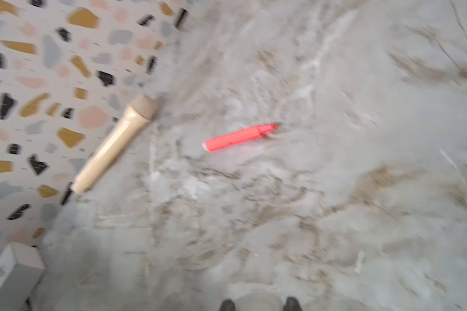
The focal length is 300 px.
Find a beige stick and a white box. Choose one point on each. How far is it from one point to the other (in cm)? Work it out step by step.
Beige stick: at (138, 115), depth ~ 57.5 cm
White box: at (9, 282), depth ~ 53.1 cm
Difference across the image ~ 34.7 cm
Depth difference = 57.5 - 53.1 = 4.4 cm
Total distance = sqrt(difference across the image**2 + depth difference**2) = sqrt(34.7**2 + 4.4**2) = 35.0 cm
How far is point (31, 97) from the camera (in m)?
0.635
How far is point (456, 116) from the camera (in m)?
0.275
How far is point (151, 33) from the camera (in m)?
0.776
